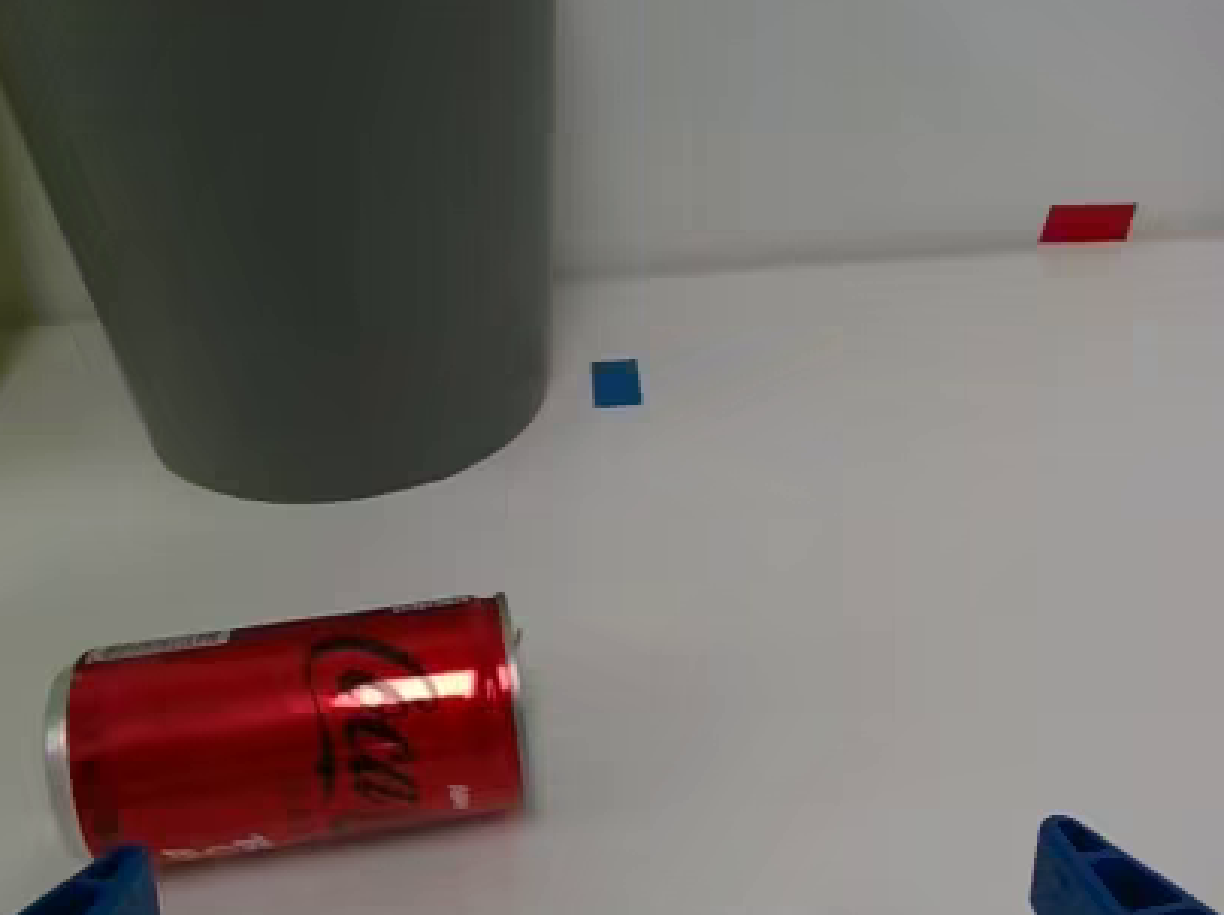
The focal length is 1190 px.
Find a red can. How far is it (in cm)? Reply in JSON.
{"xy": [288, 723], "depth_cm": 26.1}
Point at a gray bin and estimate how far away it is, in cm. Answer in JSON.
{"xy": [282, 86], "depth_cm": 32.8}
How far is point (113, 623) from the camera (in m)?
0.363
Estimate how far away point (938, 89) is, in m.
0.526
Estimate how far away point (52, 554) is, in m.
0.395
